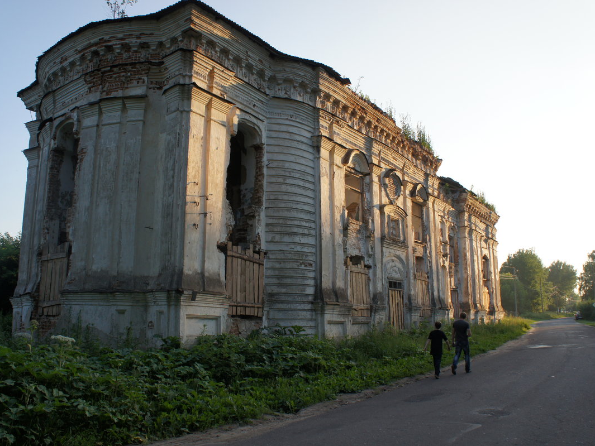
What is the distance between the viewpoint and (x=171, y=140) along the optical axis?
1121cm

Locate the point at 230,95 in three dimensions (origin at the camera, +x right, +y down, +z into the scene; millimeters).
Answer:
(-1765, -3374, 12534)

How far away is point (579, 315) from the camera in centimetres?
6517

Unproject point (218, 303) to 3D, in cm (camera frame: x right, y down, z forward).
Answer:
(-182, 186, 1092)

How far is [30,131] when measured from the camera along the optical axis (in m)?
15.7

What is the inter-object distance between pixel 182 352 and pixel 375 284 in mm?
9203

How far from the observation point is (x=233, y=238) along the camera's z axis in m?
13.1

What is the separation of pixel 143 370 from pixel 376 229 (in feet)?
36.9

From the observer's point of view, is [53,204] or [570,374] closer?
[570,374]

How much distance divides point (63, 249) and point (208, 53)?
620 centimetres

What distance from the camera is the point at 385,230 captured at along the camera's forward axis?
17826 millimetres

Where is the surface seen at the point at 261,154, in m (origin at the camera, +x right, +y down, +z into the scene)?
(-1.02, -1.94, 13.53)

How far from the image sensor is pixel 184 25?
457 inches

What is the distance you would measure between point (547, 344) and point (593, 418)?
14722 mm

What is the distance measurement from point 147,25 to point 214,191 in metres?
4.66

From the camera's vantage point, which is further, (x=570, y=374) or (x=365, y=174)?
(x=365, y=174)

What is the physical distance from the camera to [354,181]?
55.6ft

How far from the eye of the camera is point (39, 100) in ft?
50.6

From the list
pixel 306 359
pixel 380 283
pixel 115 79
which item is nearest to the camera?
pixel 306 359

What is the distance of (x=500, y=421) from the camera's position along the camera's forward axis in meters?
6.22

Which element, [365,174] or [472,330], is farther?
[472,330]

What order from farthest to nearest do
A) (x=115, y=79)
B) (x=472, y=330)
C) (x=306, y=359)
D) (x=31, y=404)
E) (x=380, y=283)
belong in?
(x=472, y=330) → (x=380, y=283) → (x=115, y=79) → (x=306, y=359) → (x=31, y=404)

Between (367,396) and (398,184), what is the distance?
12.1 metres
